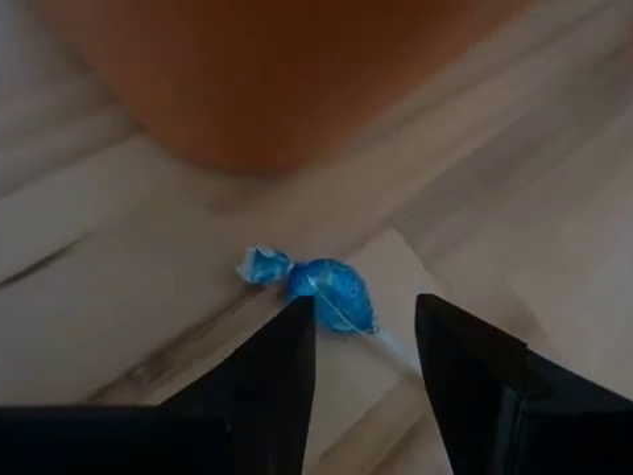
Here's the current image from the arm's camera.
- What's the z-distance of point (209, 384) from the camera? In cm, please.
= 6.3
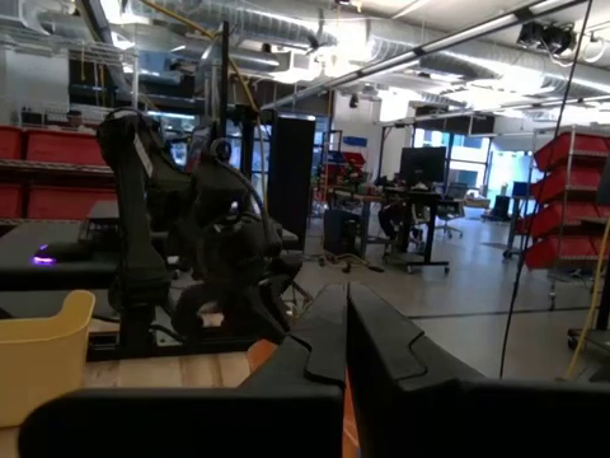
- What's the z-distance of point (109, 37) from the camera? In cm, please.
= 439.2
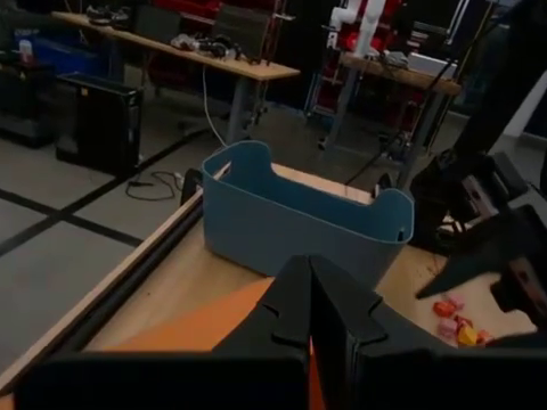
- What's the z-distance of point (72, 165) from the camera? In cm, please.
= 227.3
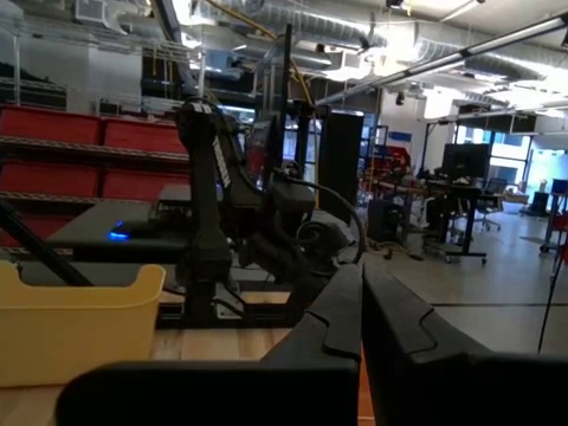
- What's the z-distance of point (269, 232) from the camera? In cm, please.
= 52.1
